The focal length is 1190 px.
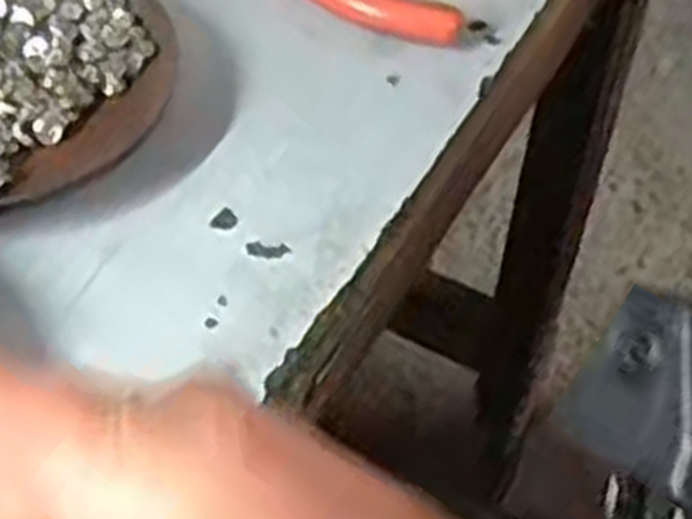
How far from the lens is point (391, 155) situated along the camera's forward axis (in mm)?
343

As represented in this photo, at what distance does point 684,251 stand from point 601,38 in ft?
2.156

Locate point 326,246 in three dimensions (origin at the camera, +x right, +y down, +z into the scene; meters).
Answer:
(-0.005, -0.004, 0.320)

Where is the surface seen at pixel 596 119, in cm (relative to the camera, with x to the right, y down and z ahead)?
(13.9, -7.8, 66.3)

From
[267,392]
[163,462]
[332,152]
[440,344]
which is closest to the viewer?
[163,462]

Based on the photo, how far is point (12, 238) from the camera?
310mm

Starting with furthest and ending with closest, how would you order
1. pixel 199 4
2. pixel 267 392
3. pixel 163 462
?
pixel 199 4 → pixel 267 392 → pixel 163 462

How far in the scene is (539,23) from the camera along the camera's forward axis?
15.69 inches

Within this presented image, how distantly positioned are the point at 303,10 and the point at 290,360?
140mm

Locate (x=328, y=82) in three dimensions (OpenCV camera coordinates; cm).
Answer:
(-0.6, -5.5, 36.5)

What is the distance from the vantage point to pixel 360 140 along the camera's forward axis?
13.65 inches

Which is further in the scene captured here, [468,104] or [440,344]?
[440,344]

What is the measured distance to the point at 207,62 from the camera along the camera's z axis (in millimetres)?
364

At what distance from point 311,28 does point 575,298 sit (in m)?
0.839

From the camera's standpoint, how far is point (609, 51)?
2.053 ft

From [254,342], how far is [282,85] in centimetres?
9.9

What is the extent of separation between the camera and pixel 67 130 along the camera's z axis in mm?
331

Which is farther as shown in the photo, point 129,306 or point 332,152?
point 332,152

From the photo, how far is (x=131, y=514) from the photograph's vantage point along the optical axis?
0.158 metres

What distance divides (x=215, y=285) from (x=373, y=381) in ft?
1.695

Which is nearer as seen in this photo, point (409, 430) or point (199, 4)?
point (199, 4)

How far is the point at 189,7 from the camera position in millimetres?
385

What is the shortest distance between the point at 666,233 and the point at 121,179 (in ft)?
3.297
